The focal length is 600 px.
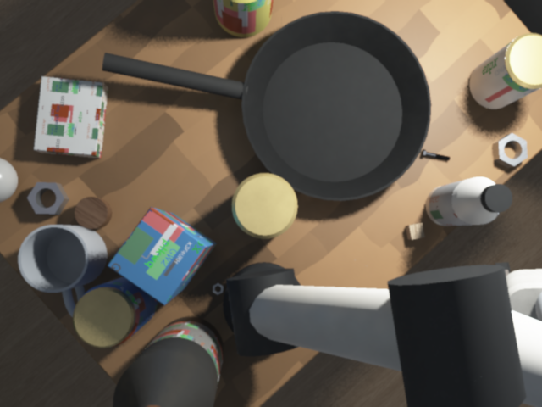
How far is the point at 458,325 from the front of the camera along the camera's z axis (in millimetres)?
358

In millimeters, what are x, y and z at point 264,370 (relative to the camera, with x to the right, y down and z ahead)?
(-8, 214, 773)

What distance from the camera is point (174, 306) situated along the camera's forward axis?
0.773 metres

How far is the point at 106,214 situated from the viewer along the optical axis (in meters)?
0.751

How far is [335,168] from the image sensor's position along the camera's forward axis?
0.786 meters

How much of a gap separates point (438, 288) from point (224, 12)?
18.85 inches

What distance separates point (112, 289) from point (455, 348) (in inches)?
15.00

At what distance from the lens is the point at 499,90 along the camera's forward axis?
2.387 ft

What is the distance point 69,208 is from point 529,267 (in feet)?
4.238

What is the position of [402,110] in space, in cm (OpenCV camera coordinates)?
(17.6, -12.4, 79.3)

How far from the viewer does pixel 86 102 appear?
2.477 feet

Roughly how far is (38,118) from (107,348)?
29.8 centimetres

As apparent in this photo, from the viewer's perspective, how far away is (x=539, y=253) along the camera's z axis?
1618 mm

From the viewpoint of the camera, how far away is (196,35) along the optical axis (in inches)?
31.17

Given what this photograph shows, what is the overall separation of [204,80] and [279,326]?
32.1 centimetres

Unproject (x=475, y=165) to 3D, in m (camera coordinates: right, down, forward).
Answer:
(0.276, -0.051, 0.797)

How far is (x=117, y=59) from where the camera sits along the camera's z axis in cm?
71.3
